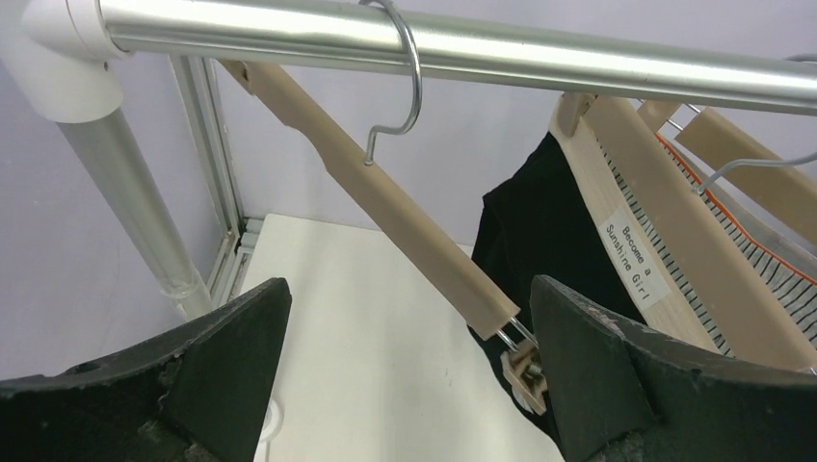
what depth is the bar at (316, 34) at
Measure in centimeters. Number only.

13.3

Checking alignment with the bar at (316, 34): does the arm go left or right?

left

